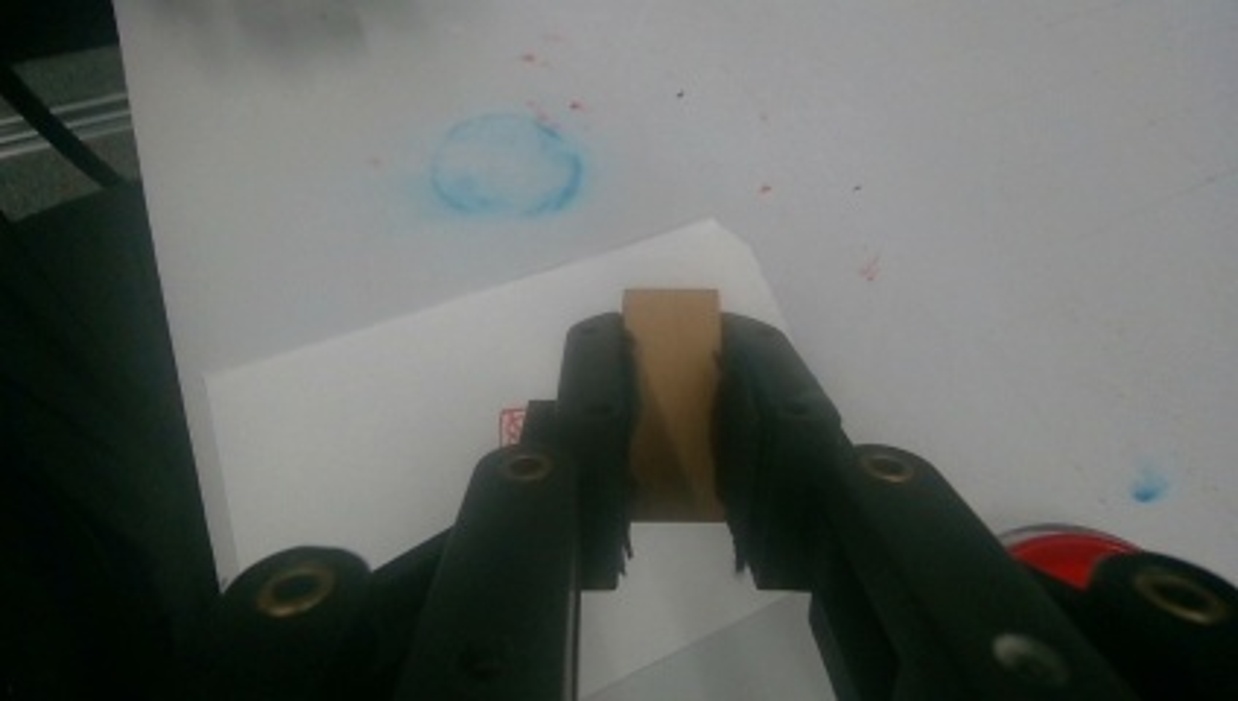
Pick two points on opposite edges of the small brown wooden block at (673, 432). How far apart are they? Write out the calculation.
Actual size ≈ 3.9 cm
Endpoints: (673, 290), (673, 521)
Size in pixels = 521 - 290 = 231 px
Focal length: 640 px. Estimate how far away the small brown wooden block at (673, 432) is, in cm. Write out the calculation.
Distance = focal length * actual size / size in pixels = 640 * 3.9 / 231 = 10.8 cm
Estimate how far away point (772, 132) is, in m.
0.223
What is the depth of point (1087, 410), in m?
0.183
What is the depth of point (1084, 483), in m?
0.172
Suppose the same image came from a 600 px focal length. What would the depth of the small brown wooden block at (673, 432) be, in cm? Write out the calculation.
Distance = focal length * actual size / size in pixels = 600 * 3.9 / 231 = 10.1 cm
